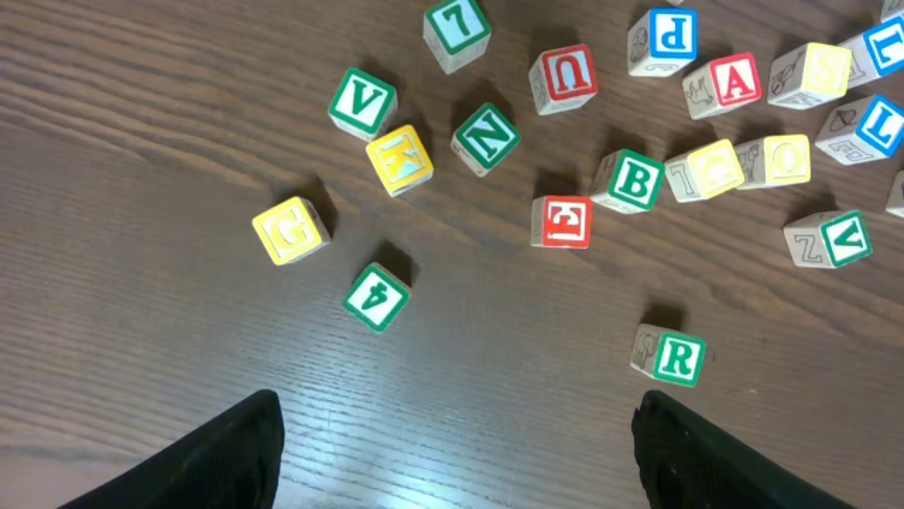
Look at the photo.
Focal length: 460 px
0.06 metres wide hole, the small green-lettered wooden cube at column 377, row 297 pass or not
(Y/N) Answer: Y.
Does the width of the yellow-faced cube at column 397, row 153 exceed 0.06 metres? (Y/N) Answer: N.
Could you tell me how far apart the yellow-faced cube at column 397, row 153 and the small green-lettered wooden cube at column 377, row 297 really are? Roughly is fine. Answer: Around 0.08 metres.
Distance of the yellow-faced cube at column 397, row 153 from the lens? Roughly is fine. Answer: Around 0.26 metres.
